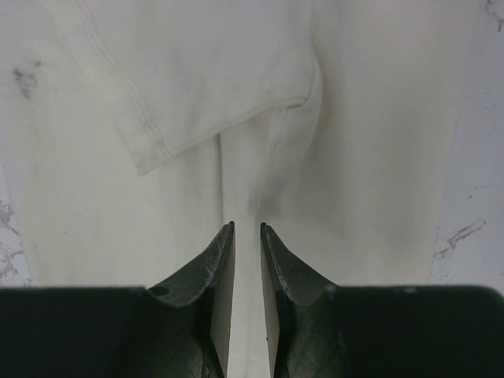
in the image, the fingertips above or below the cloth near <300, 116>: below
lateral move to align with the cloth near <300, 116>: 2.5 centimetres right
